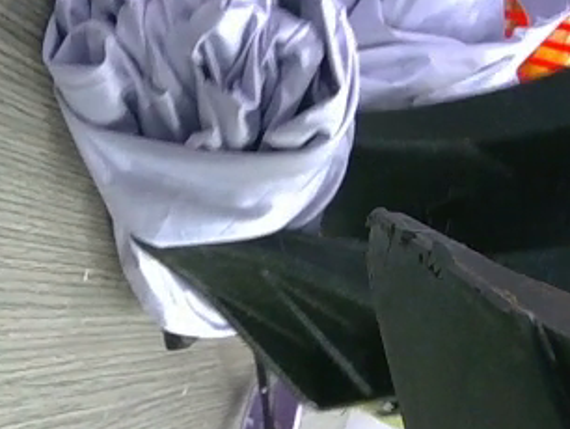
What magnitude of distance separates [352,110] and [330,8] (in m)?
0.023

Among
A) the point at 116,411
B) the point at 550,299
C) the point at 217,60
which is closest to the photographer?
the point at 550,299

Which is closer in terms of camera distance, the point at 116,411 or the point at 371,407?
the point at 371,407

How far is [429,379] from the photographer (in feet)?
0.404

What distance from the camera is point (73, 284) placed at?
0.706ft

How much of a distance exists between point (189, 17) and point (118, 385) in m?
0.159

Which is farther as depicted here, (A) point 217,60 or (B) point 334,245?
(B) point 334,245

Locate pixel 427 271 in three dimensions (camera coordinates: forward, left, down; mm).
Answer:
(122, -22, 9)

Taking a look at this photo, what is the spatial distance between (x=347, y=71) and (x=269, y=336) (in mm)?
93

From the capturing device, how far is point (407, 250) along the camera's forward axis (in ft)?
0.429

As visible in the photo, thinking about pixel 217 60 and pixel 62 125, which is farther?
pixel 62 125

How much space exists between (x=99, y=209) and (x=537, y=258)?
11.8cm

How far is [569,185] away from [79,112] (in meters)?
0.127

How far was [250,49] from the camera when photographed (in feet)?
0.504

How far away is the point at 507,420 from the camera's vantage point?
98 mm

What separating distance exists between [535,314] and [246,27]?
0.279 feet

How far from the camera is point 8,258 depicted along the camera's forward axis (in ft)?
0.596

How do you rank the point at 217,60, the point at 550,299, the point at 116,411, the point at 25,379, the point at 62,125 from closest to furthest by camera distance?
the point at 550,299 → the point at 217,60 → the point at 62,125 → the point at 25,379 → the point at 116,411

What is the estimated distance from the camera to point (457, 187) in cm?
22.3

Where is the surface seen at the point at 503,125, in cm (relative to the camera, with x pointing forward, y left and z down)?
(20.4, -5.7, -2.4)

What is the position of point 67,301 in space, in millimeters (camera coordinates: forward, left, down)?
(215, 65, 26)

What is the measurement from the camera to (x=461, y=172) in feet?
0.710

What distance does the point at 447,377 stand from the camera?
11.6cm
